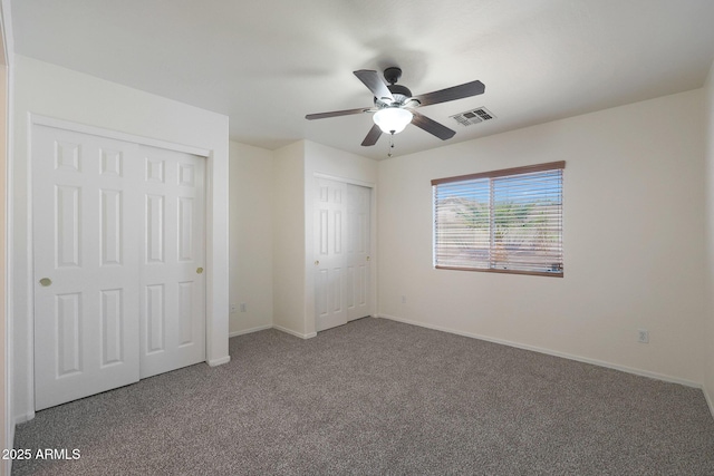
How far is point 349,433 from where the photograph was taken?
2098mm

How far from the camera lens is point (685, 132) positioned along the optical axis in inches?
109

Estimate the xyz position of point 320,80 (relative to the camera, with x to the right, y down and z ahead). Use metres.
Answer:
(-0.29, -1.24, 2.56)

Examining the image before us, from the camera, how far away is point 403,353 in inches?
138

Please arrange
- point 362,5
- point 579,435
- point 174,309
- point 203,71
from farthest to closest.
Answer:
point 174,309 > point 203,71 > point 579,435 > point 362,5

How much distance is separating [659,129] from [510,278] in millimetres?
1913

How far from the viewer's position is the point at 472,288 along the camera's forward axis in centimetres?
408

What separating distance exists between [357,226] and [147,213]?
2755 millimetres

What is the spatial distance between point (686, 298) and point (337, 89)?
3.46 metres

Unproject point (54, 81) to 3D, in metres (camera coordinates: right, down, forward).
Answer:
(-2.19, -1.13, 2.35)

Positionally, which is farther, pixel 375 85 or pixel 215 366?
pixel 215 366

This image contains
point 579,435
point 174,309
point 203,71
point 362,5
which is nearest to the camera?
point 362,5

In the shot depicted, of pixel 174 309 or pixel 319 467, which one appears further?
pixel 174 309

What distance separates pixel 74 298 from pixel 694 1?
14.4ft

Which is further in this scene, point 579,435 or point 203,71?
point 203,71

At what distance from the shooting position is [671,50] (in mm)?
2150

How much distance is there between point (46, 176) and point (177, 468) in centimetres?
222

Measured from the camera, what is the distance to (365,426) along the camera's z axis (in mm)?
2170

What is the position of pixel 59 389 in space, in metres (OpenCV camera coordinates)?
(-2.22, 1.13, 2.42)

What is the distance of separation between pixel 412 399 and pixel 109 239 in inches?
108

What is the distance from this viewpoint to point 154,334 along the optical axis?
2.95 m

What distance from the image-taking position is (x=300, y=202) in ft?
13.4

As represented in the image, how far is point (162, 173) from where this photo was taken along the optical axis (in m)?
2.98
